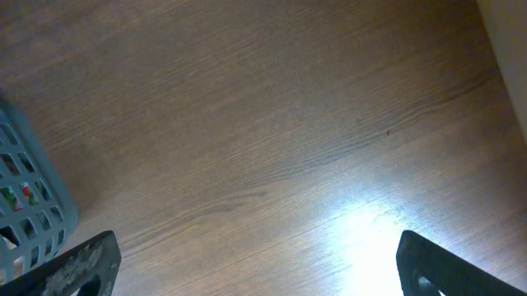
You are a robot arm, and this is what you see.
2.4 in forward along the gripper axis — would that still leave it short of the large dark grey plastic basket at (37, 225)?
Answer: yes
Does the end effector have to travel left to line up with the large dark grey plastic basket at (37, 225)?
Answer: yes
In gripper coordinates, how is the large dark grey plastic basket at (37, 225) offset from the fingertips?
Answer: left by 9.2 in / down by 4.6 in / forward by 5.6 in
